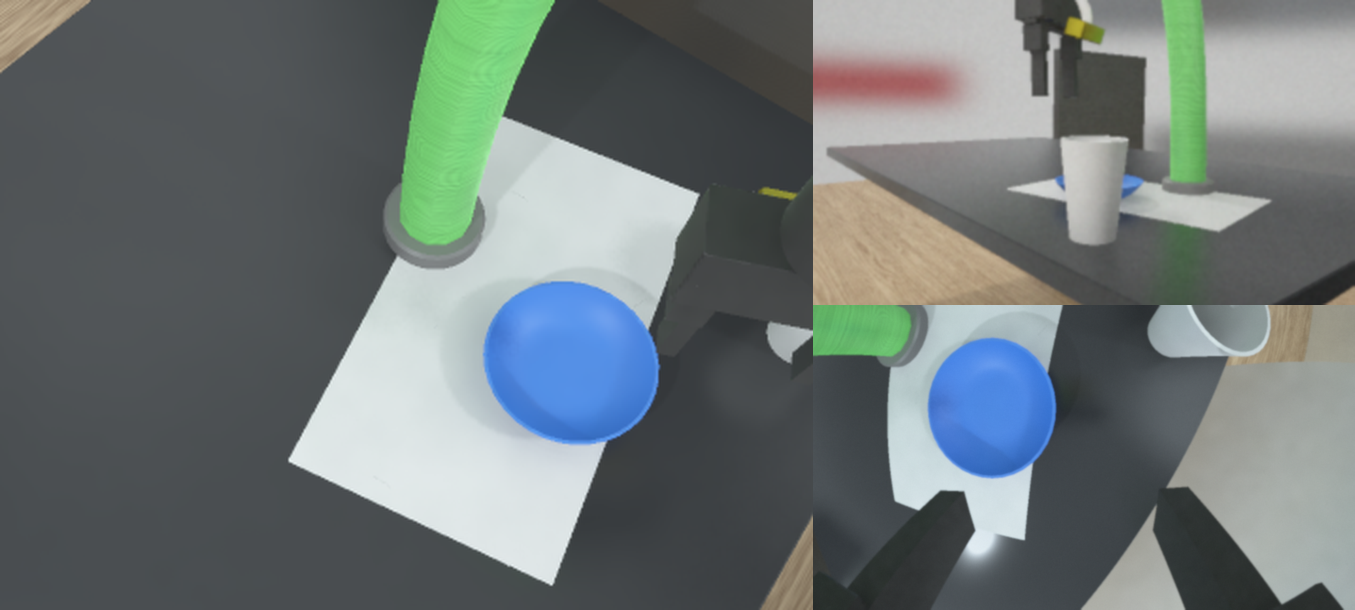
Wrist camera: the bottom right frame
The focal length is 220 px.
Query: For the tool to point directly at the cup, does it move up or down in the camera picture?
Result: Up
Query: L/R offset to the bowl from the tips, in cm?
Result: 8.8 cm to the left
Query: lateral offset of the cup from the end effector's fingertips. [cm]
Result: 13.6 cm to the right
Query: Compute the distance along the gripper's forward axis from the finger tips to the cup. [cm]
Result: 11.0 cm
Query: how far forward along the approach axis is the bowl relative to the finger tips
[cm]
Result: 15.7 cm
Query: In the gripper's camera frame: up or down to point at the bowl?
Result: Up
